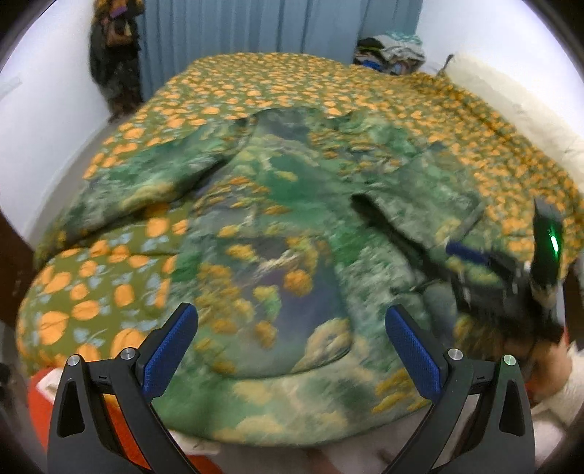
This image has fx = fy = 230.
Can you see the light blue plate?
No
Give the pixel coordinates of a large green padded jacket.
284,233
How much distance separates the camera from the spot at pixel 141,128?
About 0.466 metres
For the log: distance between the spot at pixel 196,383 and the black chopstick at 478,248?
Not found
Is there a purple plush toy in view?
No
